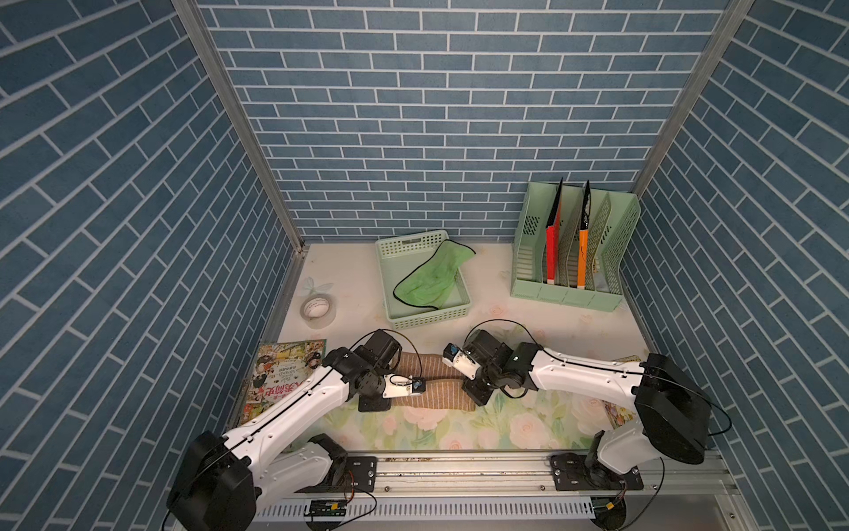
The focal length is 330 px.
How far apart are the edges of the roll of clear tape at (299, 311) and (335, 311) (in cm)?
11.6
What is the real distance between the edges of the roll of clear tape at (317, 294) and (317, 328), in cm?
10.7
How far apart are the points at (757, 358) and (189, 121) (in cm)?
133.6
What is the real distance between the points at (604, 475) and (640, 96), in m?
0.931
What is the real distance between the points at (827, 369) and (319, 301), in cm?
115.2
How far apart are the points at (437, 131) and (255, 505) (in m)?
0.900
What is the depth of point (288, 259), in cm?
122.9
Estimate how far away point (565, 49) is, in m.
0.781
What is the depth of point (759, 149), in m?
0.675
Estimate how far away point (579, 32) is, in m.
0.751
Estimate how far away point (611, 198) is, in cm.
100.7
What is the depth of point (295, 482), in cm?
55.3
